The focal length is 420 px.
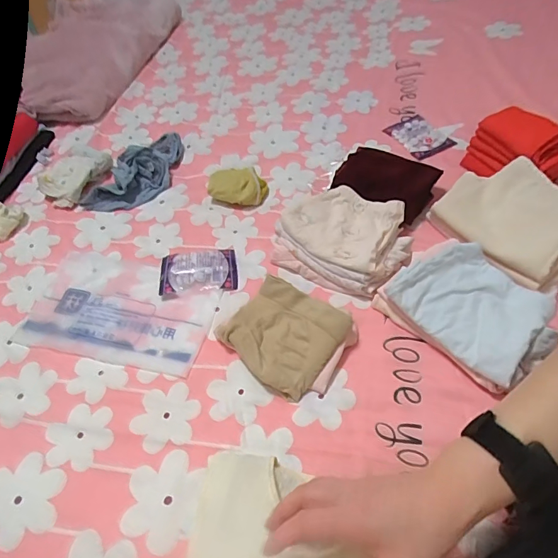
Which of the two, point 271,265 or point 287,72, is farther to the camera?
point 287,72

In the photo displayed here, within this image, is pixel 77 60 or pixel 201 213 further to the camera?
pixel 77 60

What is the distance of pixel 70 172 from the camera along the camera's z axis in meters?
0.74

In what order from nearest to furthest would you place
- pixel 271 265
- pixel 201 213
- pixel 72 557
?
pixel 72 557, pixel 271 265, pixel 201 213

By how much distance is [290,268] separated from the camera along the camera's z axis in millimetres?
617

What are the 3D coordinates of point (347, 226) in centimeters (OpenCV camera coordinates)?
(9.9, -7.6, 61.2)

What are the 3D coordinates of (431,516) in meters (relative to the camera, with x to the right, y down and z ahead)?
(0.107, 0.167, 0.299)

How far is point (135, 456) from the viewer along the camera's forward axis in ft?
1.55

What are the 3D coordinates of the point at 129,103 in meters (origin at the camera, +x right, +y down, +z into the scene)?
(-0.315, -0.369, 0.894)

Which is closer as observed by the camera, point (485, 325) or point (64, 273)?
point (485, 325)

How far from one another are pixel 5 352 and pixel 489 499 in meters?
0.59

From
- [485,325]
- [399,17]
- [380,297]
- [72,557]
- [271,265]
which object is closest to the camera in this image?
[72,557]

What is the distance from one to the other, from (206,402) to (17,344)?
283mm

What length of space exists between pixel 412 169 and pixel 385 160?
4.7 cm

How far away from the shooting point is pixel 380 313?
555mm

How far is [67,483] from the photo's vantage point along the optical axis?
1.513 feet

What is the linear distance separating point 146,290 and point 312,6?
2.951ft

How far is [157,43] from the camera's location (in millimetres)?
995

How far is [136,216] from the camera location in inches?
28.22

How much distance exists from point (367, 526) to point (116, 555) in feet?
0.87

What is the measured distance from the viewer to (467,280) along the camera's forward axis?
528 mm

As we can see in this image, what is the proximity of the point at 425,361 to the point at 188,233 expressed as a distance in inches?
15.73

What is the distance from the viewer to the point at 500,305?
50.3 centimetres
